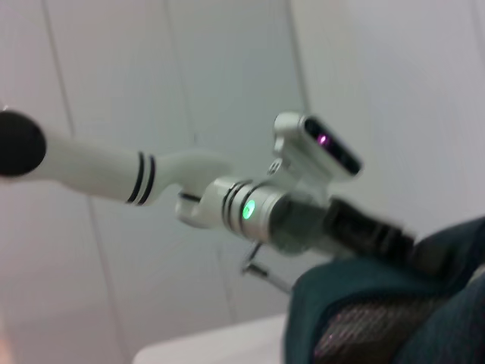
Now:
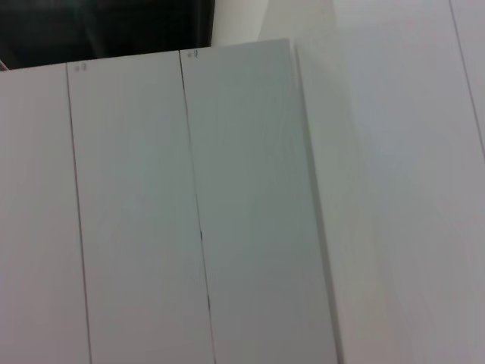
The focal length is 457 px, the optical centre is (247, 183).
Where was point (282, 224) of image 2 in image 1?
[271, 111]
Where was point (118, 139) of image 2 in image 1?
[100, 31]
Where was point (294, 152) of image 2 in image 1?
[280, 36]
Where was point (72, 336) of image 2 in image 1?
[79, 225]
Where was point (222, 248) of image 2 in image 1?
[215, 136]
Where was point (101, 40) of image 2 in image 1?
out of view
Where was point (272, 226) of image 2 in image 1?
[262, 113]
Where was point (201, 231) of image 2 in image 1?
[193, 121]
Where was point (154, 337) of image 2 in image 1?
[157, 222]
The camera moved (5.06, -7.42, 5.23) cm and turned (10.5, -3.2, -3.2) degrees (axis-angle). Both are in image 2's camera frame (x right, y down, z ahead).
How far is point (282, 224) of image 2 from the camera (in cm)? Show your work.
Match in image 1: (271, 111)
Lens distortion: small
Without the rotation = (271, 111) rotated by (-10.5, 3.2, 3.2) degrees = (298, 197)
Shift in y = 197 - 224 = -27 px
Pixels from centre = 197 - 183 = 14 px
Depth = (focal length * move down - pixels from centre * move ahead) / shift = (457 * (-7.42) - 14 * 5.23) / (-27) = (-3390.94 - 73.22) / (-27) = -3464.16 / (-27) = 128.3 cm
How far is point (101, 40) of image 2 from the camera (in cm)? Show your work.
Match in image 1: out of view, so can't triangulate
Estimated depth: about 396.0 cm
